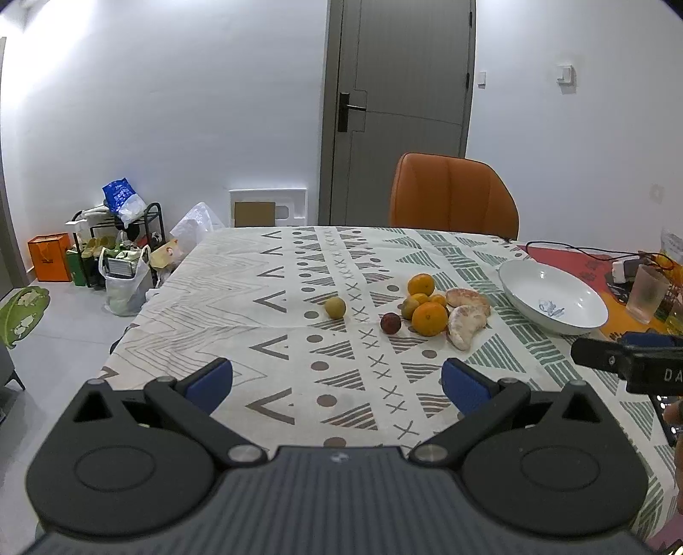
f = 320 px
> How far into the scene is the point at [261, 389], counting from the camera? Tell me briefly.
About 11.2 inches.
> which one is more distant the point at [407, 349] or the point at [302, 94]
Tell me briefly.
The point at [302, 94] sits farther back.
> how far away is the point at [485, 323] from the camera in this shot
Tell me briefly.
Looks like 15.4 inches.
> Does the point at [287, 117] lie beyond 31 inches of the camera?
Yep
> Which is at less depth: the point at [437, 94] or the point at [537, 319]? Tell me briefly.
Going with the point at [537, 319].
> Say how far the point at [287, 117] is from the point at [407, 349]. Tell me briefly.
Straight line: 63.9 inches.
